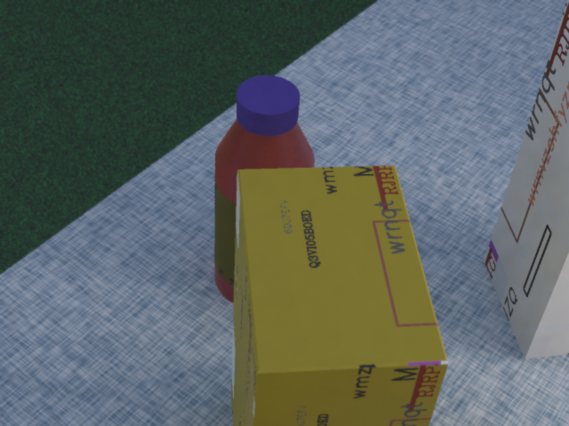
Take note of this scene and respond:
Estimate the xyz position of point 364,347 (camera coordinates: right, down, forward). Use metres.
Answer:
(0.026, 0.044, 0.306)

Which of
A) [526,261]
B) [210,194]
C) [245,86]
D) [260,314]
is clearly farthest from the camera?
[210,194]

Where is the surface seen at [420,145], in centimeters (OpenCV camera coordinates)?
(9.1, -4.6, 62.3)

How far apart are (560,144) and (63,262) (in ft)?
0.920

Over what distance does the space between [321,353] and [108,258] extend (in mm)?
261

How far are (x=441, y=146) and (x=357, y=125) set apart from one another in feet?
0.191

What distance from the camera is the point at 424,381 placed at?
12.20 inches

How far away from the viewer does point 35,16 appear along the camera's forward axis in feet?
7.230

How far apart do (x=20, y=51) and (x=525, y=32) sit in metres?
1.604

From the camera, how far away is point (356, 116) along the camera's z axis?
640mm

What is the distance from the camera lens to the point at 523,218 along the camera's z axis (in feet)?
1.607

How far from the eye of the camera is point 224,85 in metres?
2.060

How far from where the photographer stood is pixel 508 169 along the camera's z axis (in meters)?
0.610

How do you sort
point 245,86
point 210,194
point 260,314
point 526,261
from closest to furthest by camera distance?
1. point 260,314
2. point 245,86
3. point 526,261
4. point 210,194

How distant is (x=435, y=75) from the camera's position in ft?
2.223

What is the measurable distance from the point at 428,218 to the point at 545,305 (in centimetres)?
12.0

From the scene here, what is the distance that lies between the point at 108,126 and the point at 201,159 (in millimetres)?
1386

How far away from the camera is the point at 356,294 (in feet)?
1.054

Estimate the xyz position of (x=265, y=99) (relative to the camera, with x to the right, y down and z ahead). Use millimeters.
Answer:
(-9, -53, 437)

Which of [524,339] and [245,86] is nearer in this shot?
[245,86]

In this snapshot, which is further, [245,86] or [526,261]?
[526,261]

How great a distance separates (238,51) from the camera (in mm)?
2151

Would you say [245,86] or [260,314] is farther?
[245,86]
